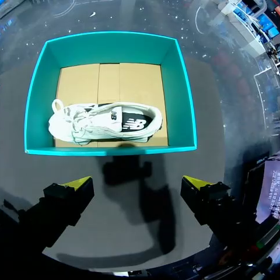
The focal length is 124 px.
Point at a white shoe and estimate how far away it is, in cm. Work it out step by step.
Pixel: (100, 124)
Endpoints: (104, 139), (106, 104)
Size in pixels = √((106 − 104)² + (139 − 104)²) = 35 px
Real size ≈ 7.3 cm
Depth = focal length × real size / size in pixels = 124 × 7.3 / 35 = 25.9 cm
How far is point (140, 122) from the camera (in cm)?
30.6
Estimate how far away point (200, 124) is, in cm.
40.5
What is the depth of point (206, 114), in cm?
41.4
